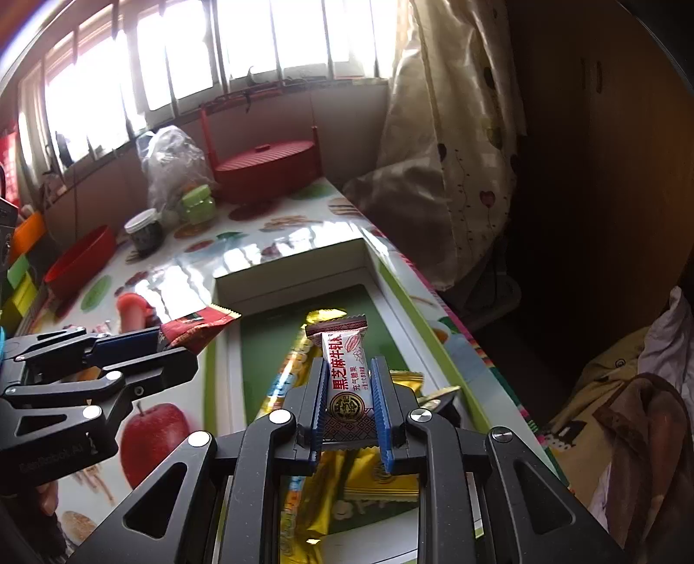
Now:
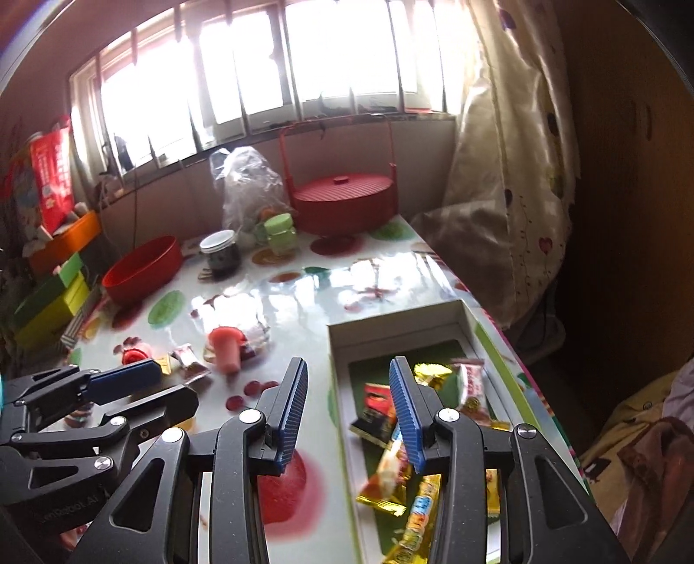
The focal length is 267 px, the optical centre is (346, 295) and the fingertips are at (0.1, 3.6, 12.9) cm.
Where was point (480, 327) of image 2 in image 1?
[384, 266]
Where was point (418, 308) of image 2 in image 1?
[313, 250]
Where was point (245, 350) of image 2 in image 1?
[152, 318]
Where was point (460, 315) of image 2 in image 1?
[366, 257]
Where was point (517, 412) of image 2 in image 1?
[433, 359]
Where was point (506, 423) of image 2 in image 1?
[420, 375]
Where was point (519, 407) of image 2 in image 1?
[435, 353]
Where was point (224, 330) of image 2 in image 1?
[128, 298]
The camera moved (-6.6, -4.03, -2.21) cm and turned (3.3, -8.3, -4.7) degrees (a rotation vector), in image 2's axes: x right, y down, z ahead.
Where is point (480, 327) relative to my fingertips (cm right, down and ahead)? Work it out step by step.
Same point in image 1: (384, 266)
Lens distortion: too large to triangulate
Depth ≈ 23.0 cm
Right of the camera ≈ 12.8 cm
Down from the camera ≈ 3.1 cm
From the fingertips = (right, down, depth) − fingertips = (12.8, 3.1, 23.0) − (0.1, 3.6, 12.9) = (12.7, -0.5, 10.1) cm
Between the fingers? no
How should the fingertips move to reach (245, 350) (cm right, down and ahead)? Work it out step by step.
Same point in image 1: (152, 318)
Lens distortion: too large to triangulate
Depth ≈ 29.6 cm
Right of the camera ≈ -11.9 cm
Down from the camera ≈ 6.5 cm
From the fingertips = (right, down, depth) − fingertips = (-11.9, 6.5, 29.6) − (0.1, 3.6, 12.9) = (-12.0, 2.9, 16.7) cm
Between the fingers? no
